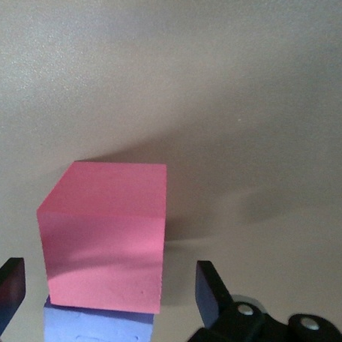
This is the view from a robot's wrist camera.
In the tool frame, where vertically is the crimson block at (105, 238) compared with the gripper's line of pointing? Tell me briefly.
Target offset 3.1 centimeters up.
Is the purple block at (101, 326) at a distance of less than 1.5 centimeters from the tips of the gripper fingers?
No
